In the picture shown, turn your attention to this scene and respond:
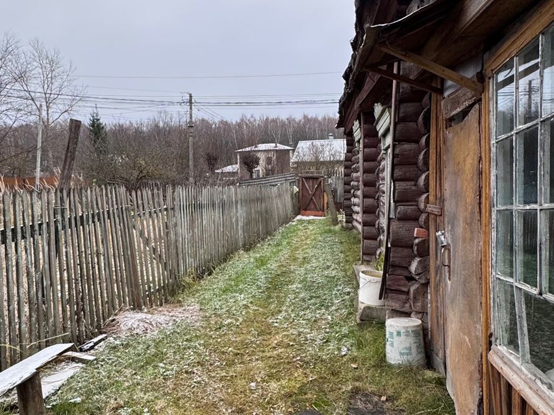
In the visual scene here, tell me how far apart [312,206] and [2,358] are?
15.1 meters

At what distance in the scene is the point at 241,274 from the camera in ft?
21.5

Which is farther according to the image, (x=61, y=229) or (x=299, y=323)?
(x=299, y=323)

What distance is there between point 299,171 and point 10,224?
27.8 m

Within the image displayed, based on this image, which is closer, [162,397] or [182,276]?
[162,397]

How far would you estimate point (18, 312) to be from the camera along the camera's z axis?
3.11 metres

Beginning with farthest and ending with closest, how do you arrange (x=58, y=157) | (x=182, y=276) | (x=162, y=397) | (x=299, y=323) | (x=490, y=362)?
(x=58, y=157) > (x=182, y=276) > (x=299, y=323) > (x=162, y=397) > (x=490, y=362)

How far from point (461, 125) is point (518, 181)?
850mm

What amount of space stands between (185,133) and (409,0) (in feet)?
74.4

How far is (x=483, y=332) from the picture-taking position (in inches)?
85.8

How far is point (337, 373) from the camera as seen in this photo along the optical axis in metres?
3.33

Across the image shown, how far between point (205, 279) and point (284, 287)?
1.39 metres

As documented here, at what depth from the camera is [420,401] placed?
2856 mm

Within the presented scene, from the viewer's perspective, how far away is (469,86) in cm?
224

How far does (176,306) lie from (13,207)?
254cm

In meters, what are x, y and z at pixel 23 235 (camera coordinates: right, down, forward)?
(-2.18, 0.24, 3.26)

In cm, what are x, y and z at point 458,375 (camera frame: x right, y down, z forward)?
(123, 114, 260)

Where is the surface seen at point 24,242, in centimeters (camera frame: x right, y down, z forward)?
(-220, 31, 330)

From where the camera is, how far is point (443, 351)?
3149mm

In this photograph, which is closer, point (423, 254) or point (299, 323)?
point (423, 254)

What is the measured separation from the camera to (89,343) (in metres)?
3.79

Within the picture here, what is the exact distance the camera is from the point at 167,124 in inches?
1007

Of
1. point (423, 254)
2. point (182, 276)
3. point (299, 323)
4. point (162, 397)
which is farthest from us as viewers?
point (182, 276)
